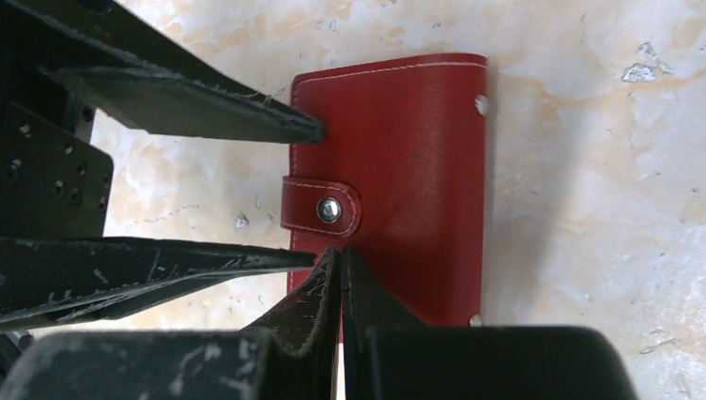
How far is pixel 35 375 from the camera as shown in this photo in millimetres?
32

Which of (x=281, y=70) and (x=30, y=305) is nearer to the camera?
(x=30, y=305)

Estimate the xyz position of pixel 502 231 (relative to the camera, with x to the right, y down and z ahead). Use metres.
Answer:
(0.052, 0.011, 0.141)

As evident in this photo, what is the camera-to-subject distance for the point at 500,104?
0.459 feet

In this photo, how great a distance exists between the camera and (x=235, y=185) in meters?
0.204

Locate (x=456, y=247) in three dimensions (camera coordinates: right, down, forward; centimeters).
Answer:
(3.3, 1.5, 13.1)

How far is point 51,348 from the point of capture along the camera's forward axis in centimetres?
3.3

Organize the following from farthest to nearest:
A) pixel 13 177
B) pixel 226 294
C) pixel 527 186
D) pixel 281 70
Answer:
1. pixel 226 294
2. pixel 281 70
3. pixel 527 186
4. pixel 13 177

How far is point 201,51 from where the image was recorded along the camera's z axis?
0.700ft

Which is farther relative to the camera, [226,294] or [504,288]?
[226,294]

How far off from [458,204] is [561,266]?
0.040 meters

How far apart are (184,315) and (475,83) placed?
0.194 metres

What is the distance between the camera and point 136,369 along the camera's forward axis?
32mm

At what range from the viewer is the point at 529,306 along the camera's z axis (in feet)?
0.450

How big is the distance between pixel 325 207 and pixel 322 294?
0.190ft

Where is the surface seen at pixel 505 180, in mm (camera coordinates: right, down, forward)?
(53, -7, 140)

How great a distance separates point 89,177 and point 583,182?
0.167m

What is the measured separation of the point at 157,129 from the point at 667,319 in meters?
0.180

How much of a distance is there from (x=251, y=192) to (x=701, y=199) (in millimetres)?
172

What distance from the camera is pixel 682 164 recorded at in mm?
116

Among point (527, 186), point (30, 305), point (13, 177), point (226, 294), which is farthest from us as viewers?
point (226, 294)

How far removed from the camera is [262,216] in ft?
0.641

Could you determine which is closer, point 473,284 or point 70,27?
point 70,27
